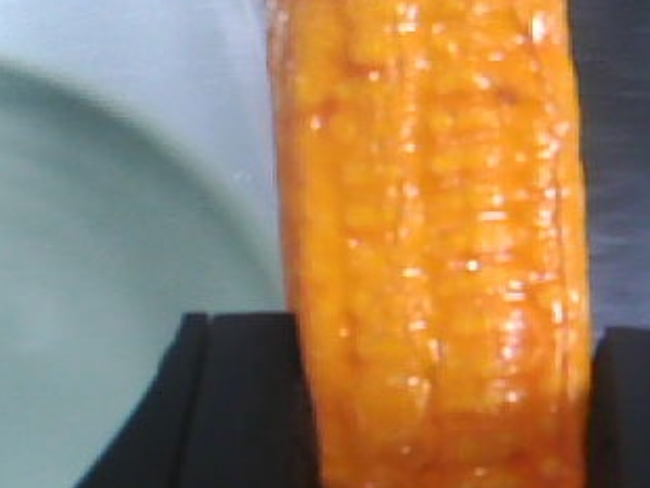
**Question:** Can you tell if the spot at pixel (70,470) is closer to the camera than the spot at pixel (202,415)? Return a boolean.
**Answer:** false

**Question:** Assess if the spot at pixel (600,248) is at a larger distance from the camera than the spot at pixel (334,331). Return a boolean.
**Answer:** true

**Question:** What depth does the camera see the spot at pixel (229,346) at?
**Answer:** 4.2 inches

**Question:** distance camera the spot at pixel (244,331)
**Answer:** 4.3 inches

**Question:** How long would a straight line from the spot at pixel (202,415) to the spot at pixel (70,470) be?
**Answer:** 5.3 inches

